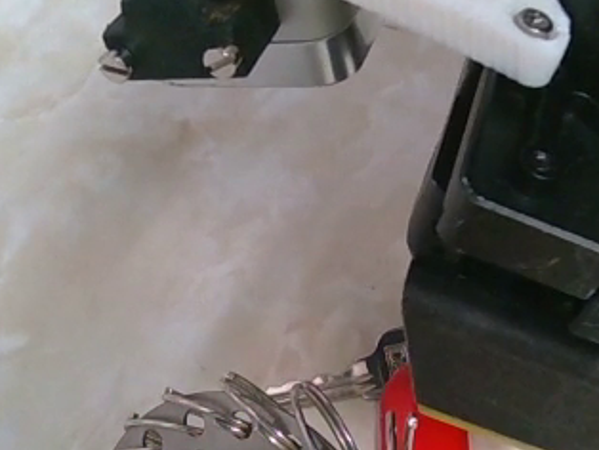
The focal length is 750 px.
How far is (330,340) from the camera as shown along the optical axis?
8.13 inches

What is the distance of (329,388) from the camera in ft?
0.653

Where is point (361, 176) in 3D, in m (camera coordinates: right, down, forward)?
(0.020, -0.015, 0.235)

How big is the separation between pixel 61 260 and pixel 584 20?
181 mm

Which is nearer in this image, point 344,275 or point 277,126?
point 344,275

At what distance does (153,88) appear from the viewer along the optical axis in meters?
0.270

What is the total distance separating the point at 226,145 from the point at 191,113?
0.020m

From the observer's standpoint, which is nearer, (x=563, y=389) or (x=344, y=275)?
(x=563, y=389)

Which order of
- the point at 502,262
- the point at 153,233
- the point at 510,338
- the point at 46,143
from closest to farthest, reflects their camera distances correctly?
the point at 502,262
the point at 510,338
the point at 153,233
the point at 46,143

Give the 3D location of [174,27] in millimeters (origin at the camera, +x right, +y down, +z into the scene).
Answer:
(-19, -31, 124)

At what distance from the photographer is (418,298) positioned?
4.68 inches

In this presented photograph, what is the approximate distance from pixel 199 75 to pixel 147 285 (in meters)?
0.110

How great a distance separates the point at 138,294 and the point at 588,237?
0.162 metres

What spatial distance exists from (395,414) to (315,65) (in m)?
0.091

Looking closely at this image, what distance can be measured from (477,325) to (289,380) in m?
0.095

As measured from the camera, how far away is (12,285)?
23.7cm

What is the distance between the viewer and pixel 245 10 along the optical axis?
4.68 inches

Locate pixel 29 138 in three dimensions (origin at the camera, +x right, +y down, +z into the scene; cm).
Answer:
(-9.0, -2.9, 26.9)

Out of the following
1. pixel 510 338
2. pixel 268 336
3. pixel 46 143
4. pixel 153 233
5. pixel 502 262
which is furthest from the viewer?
pixel 46 143

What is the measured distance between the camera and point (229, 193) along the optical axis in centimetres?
24.0

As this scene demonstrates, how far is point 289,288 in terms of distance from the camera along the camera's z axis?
21.8cm

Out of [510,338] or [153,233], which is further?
[153,233]

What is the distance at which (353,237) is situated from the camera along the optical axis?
0.223 m
